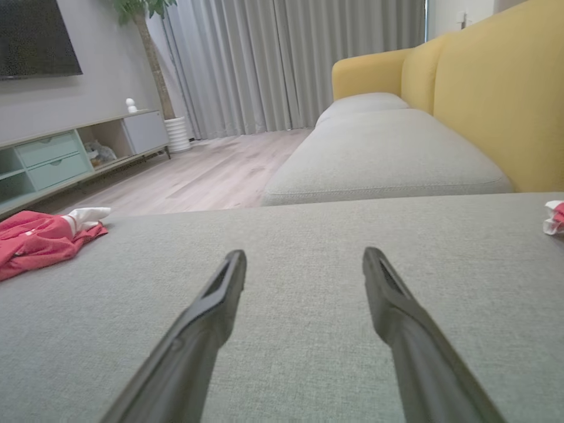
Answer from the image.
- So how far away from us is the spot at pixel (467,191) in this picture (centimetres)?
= 57.2
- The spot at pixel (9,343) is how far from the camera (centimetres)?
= 27.8
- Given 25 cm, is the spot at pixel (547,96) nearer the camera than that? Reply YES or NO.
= NO
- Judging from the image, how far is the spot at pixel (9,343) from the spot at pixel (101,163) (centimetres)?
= 261.3
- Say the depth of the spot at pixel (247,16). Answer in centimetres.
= 340.6
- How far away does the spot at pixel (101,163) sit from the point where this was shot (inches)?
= 99.4
